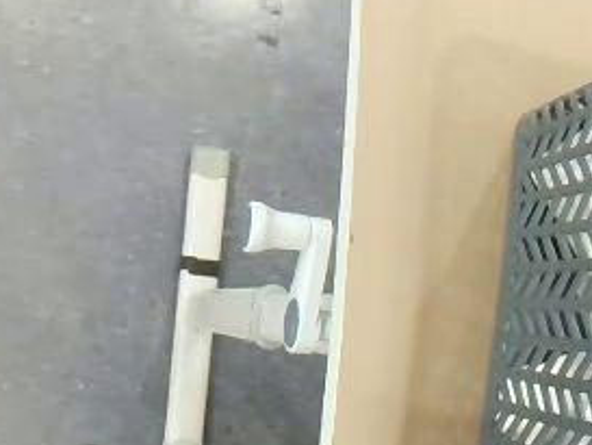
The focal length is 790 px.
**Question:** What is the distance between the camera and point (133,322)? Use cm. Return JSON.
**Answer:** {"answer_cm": 119.9}

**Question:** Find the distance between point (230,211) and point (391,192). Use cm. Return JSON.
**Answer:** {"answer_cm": 88.9}

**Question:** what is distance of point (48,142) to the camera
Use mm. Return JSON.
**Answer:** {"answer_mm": 1181}

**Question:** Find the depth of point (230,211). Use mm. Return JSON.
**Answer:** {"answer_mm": 1260}

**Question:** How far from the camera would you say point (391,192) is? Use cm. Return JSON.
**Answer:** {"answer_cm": 38.4}

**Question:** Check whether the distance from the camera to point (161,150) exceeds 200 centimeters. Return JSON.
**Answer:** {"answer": false}

